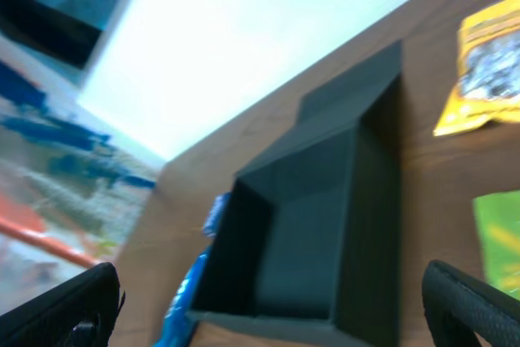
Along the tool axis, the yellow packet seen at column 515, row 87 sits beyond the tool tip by 185 mm.
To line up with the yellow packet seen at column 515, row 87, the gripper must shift right.
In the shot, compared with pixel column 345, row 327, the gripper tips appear higher.
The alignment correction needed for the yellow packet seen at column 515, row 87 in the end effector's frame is 200 mm to the right and 30 mm up.
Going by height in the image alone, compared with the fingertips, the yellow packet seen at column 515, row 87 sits higher.
